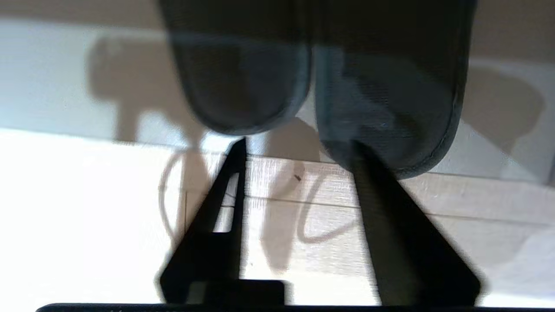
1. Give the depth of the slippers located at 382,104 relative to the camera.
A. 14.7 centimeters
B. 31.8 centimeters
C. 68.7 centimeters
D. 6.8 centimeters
A. 14.7 centimeters
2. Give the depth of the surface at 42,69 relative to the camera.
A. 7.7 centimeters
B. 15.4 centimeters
B. 15.4 centimeters
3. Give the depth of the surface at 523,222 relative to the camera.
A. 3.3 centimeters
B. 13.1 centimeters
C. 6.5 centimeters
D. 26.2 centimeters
D. 26.2 centimeters
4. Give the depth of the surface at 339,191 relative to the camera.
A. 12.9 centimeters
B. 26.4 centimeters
B. 26.4 centimeters
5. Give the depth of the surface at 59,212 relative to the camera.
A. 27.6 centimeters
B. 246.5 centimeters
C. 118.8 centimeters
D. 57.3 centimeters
A. 27.6 centimeters
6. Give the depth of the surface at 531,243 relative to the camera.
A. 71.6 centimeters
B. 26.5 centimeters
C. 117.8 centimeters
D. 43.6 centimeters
B. 26.5 centimeters
